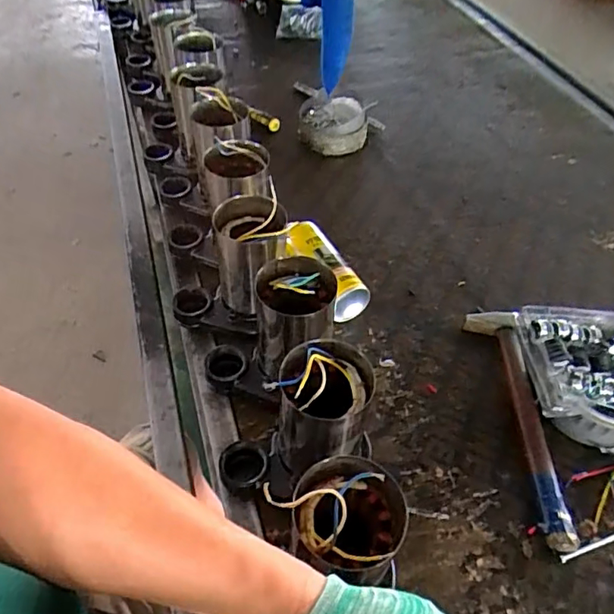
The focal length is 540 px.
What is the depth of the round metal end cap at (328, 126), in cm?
107.4
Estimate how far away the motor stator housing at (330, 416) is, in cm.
56.6
